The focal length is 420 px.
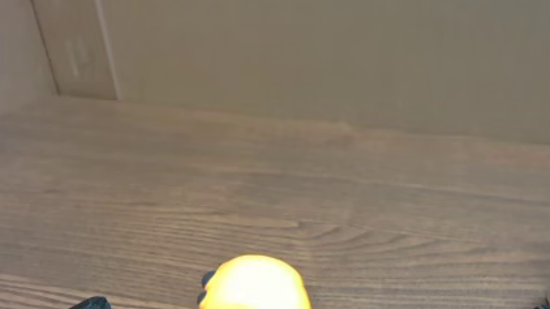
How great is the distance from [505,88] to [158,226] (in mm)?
457

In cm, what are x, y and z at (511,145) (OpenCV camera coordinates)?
(32.5, -1.3, 54.9)

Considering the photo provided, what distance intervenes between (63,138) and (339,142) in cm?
36.0

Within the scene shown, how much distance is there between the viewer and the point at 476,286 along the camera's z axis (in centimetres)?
32.5

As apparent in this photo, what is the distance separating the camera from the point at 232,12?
1.919 ft

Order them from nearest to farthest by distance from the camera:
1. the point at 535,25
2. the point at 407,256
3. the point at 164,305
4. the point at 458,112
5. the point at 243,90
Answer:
1. the point at 164,305
2. the point at 407,256
3. the point at 535,25
4. the point at 458,112
5. the point at 243,90

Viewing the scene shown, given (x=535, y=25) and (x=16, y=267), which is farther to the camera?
(x=535, y=25)

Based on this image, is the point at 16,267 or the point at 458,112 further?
the point at 458,112

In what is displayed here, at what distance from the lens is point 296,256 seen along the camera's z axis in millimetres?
366

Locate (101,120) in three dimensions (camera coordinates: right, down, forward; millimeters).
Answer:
(-245, -47, 635)

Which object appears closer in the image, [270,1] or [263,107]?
[270,1]

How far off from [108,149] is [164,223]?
188mm

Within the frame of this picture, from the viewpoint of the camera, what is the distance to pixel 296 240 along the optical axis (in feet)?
1.265

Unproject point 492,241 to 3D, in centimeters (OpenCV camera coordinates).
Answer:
(20.3, 8.2, 37.4)

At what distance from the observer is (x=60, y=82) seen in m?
0.716

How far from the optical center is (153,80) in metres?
0.668

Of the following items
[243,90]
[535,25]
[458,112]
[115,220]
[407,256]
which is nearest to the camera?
[407,256]

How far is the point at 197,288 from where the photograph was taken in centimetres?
33.7

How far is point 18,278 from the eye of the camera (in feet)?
1.160

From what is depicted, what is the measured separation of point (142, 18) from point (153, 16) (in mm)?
17

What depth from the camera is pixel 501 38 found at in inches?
19.92

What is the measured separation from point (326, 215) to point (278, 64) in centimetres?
26.6
